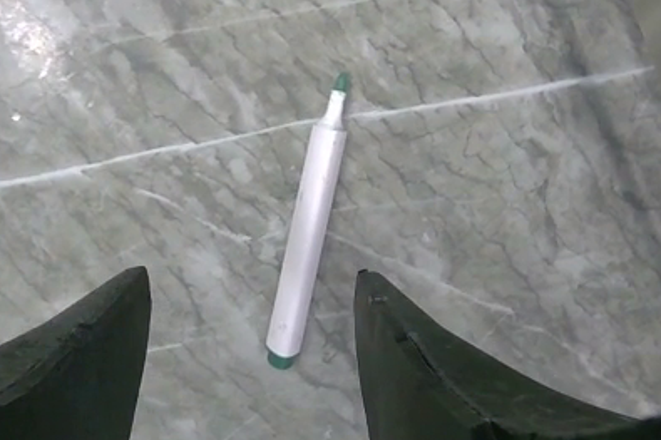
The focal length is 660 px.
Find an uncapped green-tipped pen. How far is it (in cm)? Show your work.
Position in the image: (308, 225)
Endpoints: (277, 367), (342, 74)
Size in pixels = √((342 − 277)² + (367 − 74)²) = 300 px
Real size ≈ 11.0 cm
Depth = focal length × real size ÷ size in pixels = 660 × 11.0 ÷ 300 = 24.2 cm
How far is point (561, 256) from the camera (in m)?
0.25
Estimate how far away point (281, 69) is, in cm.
23.5
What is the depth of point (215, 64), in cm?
23.5
